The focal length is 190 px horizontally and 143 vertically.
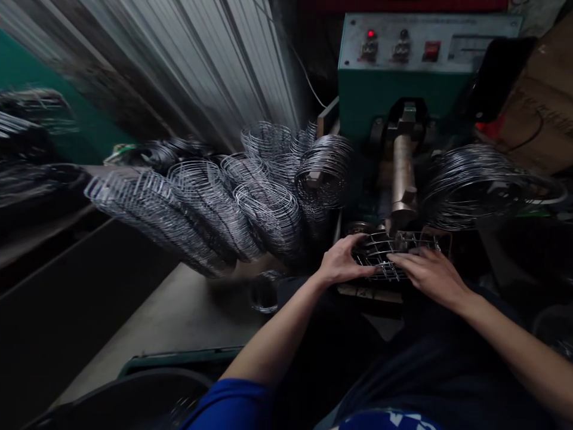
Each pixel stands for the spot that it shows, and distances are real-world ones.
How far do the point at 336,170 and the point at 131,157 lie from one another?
1.455 m

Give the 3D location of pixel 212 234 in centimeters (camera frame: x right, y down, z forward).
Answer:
(-29.9, 11.4, 97.1)

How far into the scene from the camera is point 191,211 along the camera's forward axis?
0.833 meters

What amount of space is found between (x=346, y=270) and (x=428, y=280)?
14.0 cm

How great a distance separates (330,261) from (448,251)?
2.353 feet

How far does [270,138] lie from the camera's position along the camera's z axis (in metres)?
0.873

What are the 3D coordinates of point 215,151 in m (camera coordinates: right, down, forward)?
(-0.483, -0.618, 1.614)

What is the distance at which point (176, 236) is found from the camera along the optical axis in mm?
886

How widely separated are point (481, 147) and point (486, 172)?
0.125 meters

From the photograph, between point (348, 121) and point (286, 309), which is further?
point (348, 121)

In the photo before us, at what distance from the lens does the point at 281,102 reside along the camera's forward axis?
3.634 ft

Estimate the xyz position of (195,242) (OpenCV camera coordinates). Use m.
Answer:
(-0.359, 0.156, 0.963)

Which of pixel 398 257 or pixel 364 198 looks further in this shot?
pixel 364 198

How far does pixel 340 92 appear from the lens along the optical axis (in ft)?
1.407

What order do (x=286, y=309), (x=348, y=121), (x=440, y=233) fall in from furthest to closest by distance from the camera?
(x=440, y=233) > (x=348, y=121) > (x=286, y=309)

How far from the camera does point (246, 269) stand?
3.857ft

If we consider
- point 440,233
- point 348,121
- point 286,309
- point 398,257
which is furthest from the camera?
point 440,233

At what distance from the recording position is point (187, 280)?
1.222m

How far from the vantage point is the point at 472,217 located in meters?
0.360

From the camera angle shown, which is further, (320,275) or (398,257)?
(320,275)

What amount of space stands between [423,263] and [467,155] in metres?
0.363

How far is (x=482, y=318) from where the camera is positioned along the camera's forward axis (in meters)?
0.194

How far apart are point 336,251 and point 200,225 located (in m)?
0.698
